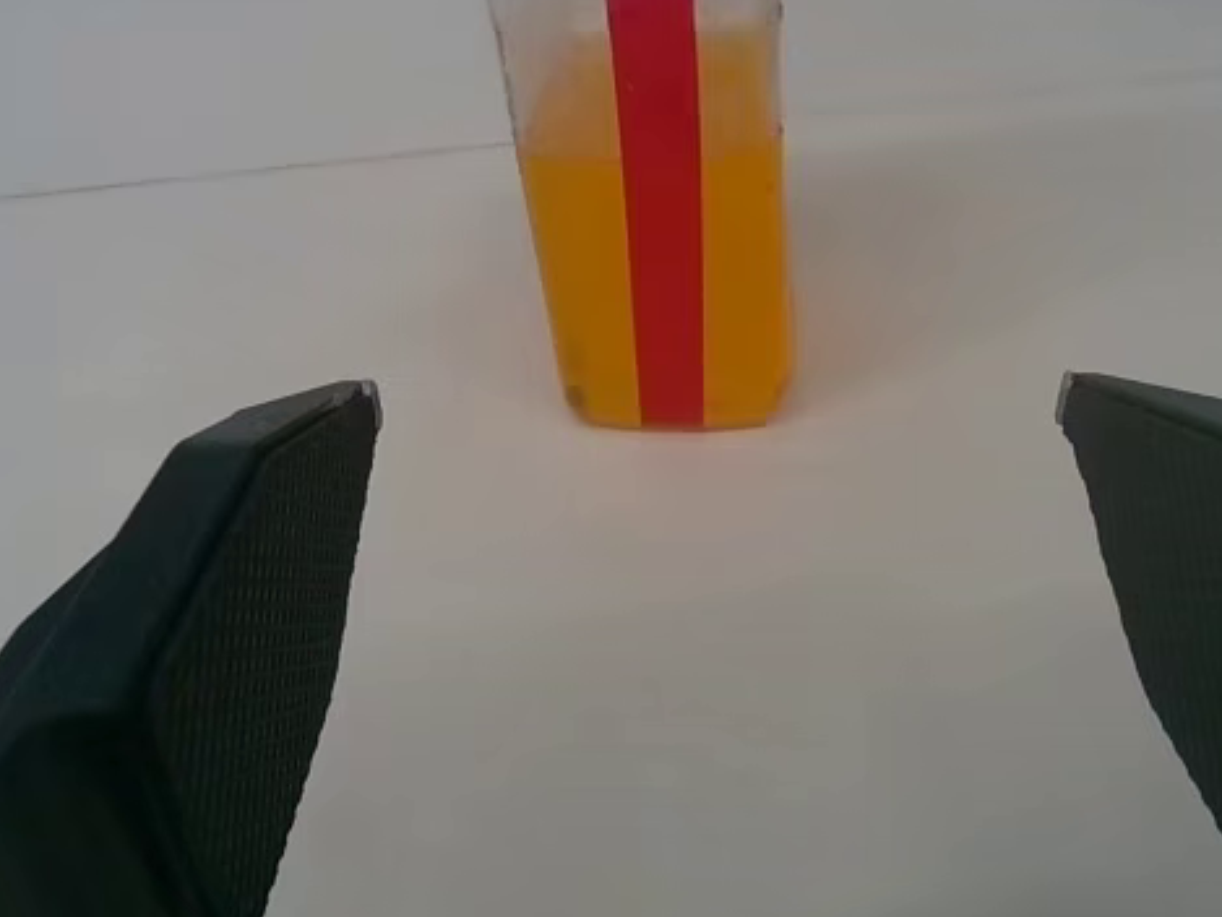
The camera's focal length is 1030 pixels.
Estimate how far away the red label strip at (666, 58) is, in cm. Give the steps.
Physical size ≈ 1.3 cm
Opposite edges: (612, 64), (698, 55)
Apparent size = √((698 - 612)² + (64 - 55)²) = 86 px
Distance from the camera = focal length · physical size / apparent size = 1030 · 1.3 / 86 = 15.6 cm
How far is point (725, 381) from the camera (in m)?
0.191
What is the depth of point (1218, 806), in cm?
7.7
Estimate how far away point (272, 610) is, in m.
0.073
